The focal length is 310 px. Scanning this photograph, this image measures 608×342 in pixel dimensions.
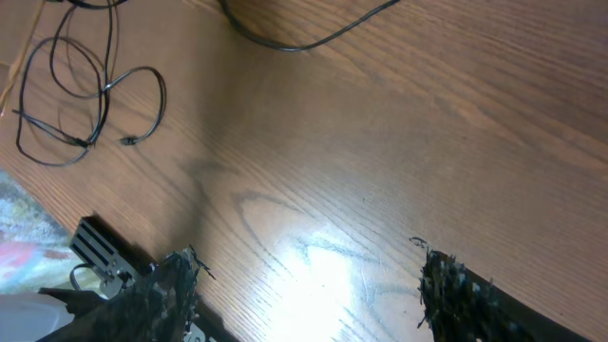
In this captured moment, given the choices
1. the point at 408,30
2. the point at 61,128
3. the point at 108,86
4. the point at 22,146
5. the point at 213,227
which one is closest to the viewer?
the point at 408,30

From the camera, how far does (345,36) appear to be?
38.6cm

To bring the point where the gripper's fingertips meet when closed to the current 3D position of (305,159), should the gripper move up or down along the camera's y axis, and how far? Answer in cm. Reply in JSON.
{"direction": "up", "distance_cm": 4.8}

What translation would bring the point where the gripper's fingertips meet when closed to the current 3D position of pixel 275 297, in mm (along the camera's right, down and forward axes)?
(-33, 133, 306)

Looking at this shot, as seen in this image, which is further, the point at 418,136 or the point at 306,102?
the point at 306,102

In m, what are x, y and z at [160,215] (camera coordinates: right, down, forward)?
(-0.219, 0.071, 0.478)

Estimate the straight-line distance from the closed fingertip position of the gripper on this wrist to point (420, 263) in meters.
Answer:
0.29

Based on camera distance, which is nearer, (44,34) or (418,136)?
(418,136)

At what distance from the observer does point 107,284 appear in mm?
473

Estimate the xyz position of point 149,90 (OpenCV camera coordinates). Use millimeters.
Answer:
(-246, -128, 500)

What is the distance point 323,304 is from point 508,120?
0.29 metres

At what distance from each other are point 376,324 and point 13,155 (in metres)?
0.76

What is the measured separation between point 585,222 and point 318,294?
0.28 meters

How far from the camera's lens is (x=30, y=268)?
2.944 feet

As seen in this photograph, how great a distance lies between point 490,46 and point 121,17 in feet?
1.88

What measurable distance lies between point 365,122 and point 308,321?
0.840ft

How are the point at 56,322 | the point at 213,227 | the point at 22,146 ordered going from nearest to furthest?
the point at 56,322
the point at 213,227
the point at 22,146

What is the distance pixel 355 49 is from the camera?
1.247ft

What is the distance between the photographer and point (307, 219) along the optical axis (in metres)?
0.39

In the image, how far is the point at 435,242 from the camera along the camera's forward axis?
336mm

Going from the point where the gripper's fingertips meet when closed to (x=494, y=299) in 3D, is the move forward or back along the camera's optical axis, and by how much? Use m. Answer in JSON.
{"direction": "back", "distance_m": 0.029}

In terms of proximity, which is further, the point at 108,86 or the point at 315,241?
the point at 108,86

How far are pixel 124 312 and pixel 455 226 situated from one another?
0.34 meters

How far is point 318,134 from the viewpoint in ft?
1.28

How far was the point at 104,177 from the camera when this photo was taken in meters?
0.53

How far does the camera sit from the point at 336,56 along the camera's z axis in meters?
0.39

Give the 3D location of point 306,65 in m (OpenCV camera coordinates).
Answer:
(0.007, -0.136, 0.403)
